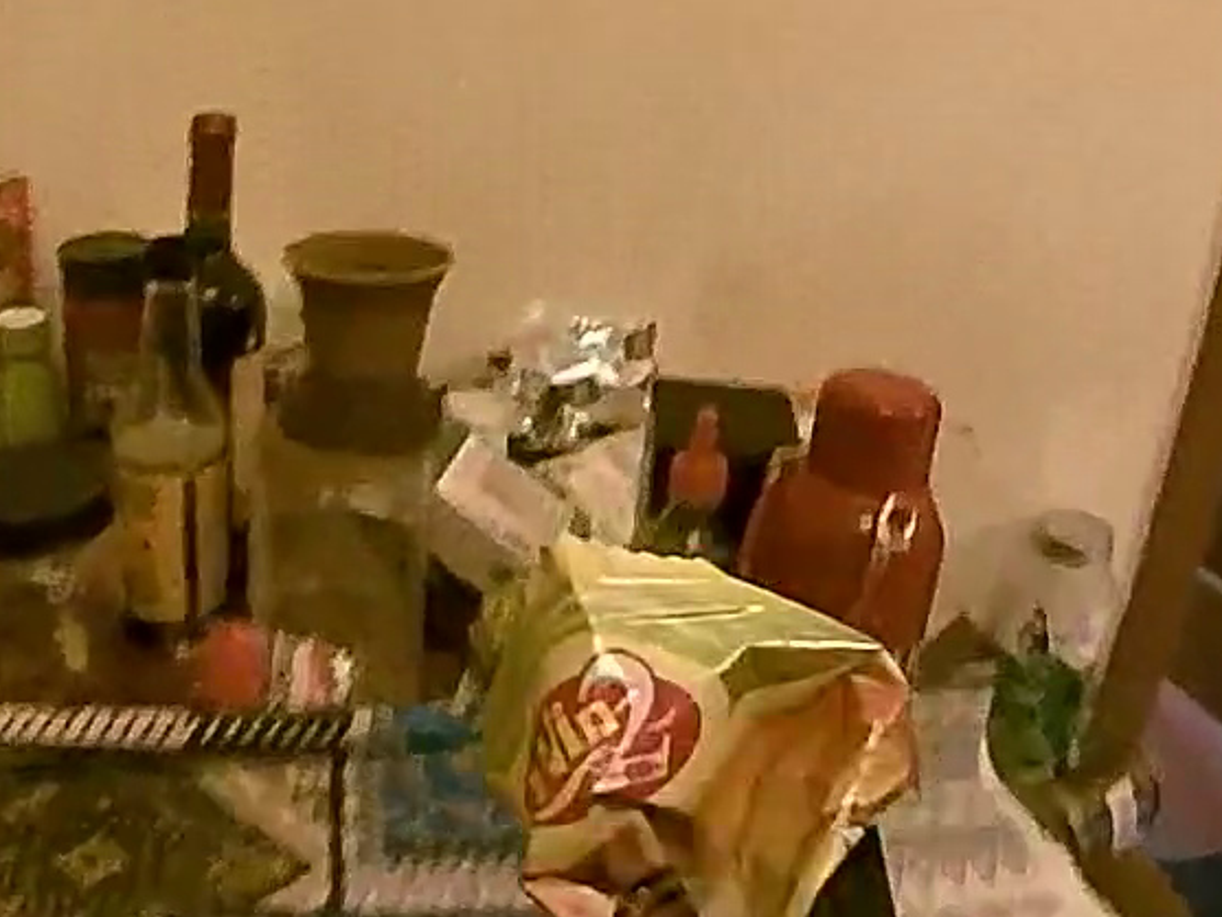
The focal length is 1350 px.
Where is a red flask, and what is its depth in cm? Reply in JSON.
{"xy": [856, 512], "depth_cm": 66.7}
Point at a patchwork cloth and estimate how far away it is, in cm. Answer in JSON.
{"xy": [7, 863], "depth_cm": 52.8}
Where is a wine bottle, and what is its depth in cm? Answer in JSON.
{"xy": [216, 292], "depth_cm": 69.4}
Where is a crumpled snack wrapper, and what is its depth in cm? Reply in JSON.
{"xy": [698, 775], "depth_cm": 10.9}
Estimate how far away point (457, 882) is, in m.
0.579
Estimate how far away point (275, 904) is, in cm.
54.7
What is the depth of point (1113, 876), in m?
1.035
